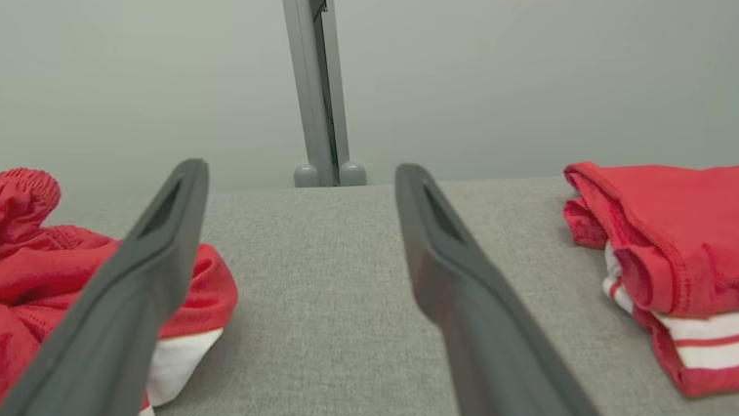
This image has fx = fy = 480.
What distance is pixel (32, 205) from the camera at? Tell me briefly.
About 21.1 cm.

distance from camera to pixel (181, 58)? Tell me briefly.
Its depth is about 62.9 cm.

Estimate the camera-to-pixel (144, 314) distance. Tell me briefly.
About 7.0 cm.

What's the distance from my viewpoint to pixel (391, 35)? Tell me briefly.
Roughly 60.7 cm from the viewpoint.

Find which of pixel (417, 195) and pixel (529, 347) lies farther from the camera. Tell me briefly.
Pixel (417, 195) is the more distant one.

